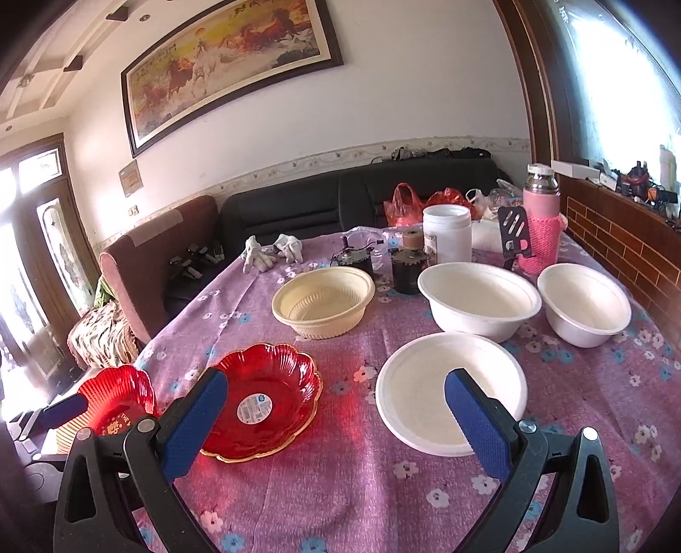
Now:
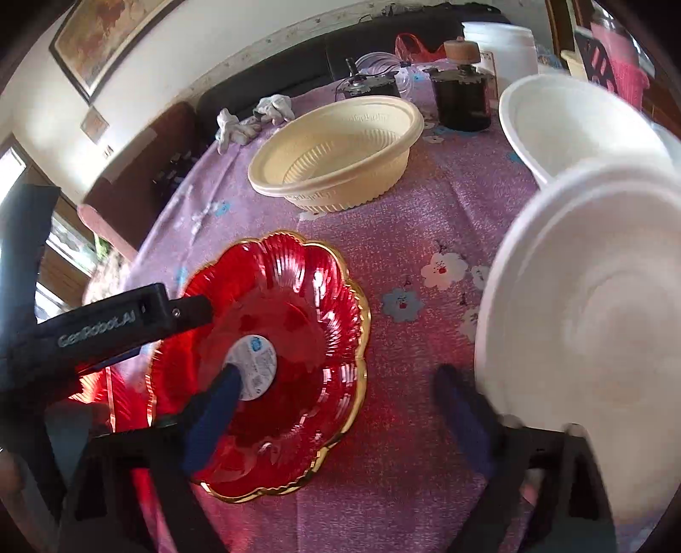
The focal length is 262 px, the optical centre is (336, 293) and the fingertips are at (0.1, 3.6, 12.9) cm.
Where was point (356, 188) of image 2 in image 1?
[330, 328]
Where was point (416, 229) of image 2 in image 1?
[356, 354]
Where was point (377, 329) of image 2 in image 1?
[326, 398]
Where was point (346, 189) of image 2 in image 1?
[324, 328]
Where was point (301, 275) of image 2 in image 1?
[293, 368]
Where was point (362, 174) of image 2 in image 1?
[335, 321]
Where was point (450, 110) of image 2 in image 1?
[398, 280]
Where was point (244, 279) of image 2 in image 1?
[259, 365]
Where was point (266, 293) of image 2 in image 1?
[271, 374]
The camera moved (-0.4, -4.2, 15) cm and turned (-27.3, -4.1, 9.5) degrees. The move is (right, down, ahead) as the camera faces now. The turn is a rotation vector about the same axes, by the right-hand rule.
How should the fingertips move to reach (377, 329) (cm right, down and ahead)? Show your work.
Match in image 1: (326, 398)
Lens distortion: too large to triangulate
Depth by eye: about 13.8 cm
Right of the camera = (x - centre x) * depth / focal length = (377 - 336) * 13.8 / 262 = 2.2 cm
Down from the camera = (y - centre y) * depth / focal length = (329 - 293) * 13.8 / 262 = 1.9 cm
From the fingertips = (right, down, depth) - fingertips = (2.2, 1.9, 13.8) - (0.1, 3.6, 12.9) = (2.1, -1.7, 0.9) cm
Between the fingers? maybe
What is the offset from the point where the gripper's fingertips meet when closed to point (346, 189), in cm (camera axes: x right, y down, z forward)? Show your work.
Match in image 1: (324, 328)
Lens distortion: too large to triangulate
Depth by eye: about 16.2 cm
Right of the camera: about 0.7 cm
Down from the camera: about -6.9 cm
From the fingertips = (right, down, depth) - fingertips = (0.7, -6.9, 16.2) - (0.1, 3.6, 12.9) = (0.6, -10.5, 3.3) cm
Between the fingers? no
